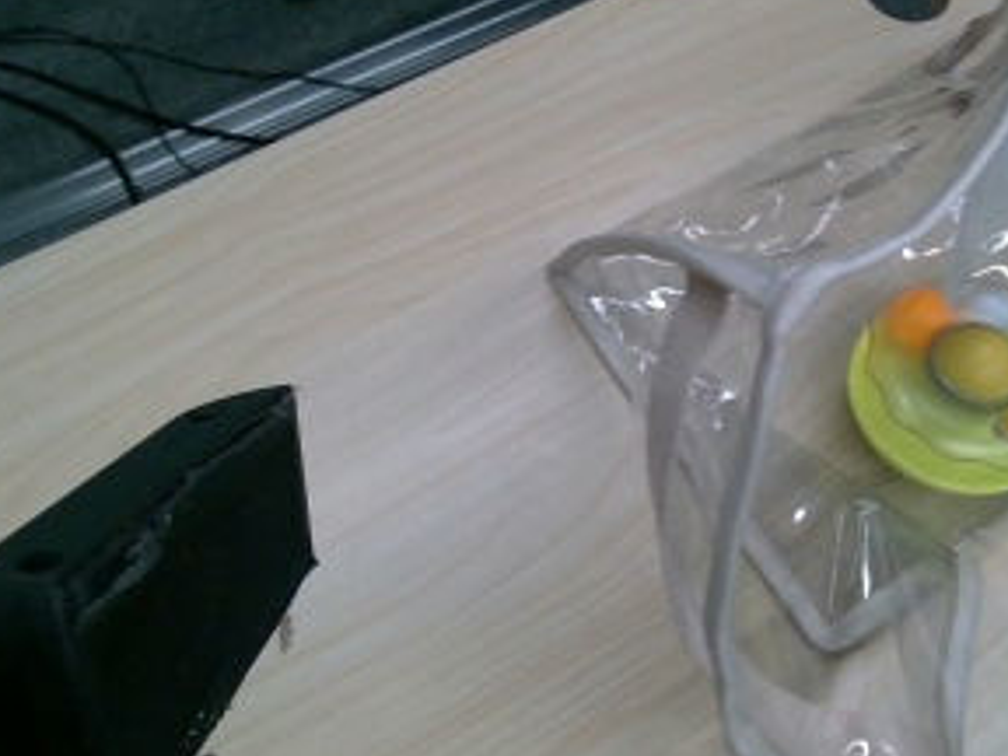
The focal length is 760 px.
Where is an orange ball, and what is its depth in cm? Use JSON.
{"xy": [915, 313], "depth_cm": 30.6}
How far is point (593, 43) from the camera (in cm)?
41.1
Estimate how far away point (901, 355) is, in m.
0.302
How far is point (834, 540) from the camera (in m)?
0.311
